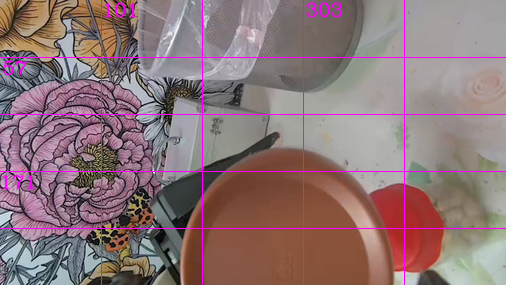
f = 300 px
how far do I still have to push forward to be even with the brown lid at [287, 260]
1 centimeter in the pointing direction.
